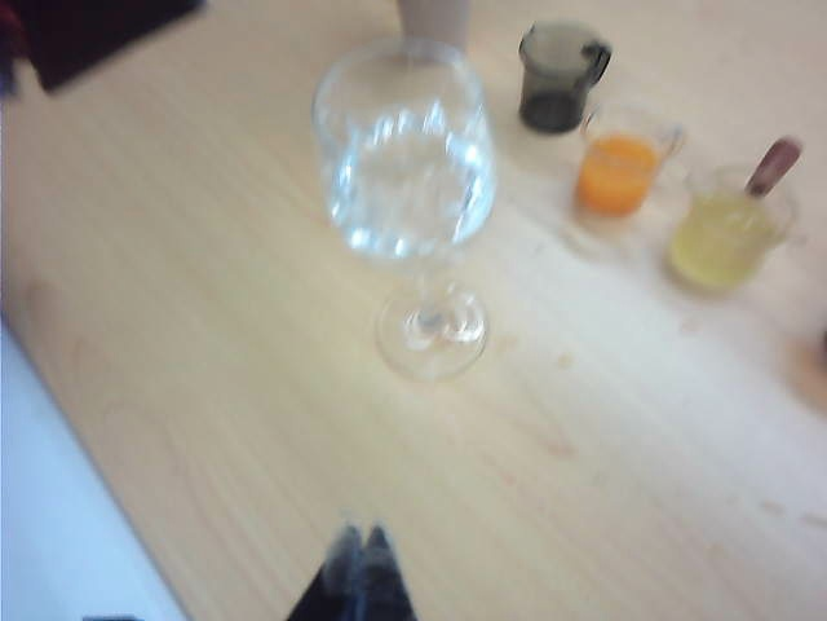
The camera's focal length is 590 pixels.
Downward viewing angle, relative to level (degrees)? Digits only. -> 62
